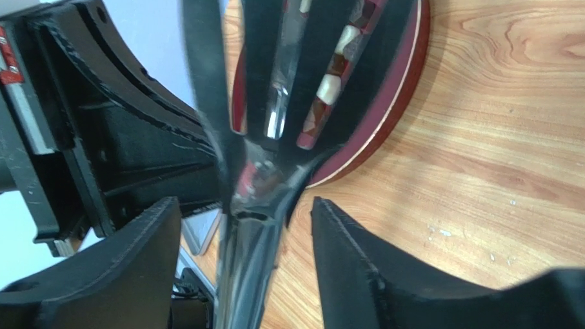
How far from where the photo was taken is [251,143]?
119 mm

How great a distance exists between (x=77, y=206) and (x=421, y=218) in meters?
0.267

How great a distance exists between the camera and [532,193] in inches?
11.54

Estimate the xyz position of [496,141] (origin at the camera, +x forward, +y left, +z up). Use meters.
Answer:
(0.317, -0.146, 0.017)

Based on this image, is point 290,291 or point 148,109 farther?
point 290,291

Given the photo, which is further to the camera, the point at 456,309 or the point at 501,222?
the point at 501,222

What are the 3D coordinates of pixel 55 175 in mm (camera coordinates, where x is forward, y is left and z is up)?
(168, 102, -5)

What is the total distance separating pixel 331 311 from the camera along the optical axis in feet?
0.355

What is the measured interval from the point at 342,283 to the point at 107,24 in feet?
0.492

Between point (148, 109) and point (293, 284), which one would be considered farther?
point (293, 284)

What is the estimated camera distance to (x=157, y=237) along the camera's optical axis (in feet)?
0.364

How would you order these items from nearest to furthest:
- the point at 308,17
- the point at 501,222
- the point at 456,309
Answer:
the point at 456,309 < the point at 308,17 < the point at 501,222

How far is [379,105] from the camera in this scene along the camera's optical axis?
0.407 metres

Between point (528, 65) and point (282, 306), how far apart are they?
327 millimetres

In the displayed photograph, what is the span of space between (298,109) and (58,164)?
0.119 metres

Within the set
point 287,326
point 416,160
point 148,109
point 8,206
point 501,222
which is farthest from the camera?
point 8,206

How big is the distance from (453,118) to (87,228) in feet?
0.934

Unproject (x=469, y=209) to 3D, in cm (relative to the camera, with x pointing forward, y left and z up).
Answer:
(32.4, -12.9, -3.3)

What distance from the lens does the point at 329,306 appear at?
11.3 centimetres

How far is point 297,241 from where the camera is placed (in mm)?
465

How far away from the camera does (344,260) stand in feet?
0.303

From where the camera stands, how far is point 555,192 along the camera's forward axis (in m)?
0.283
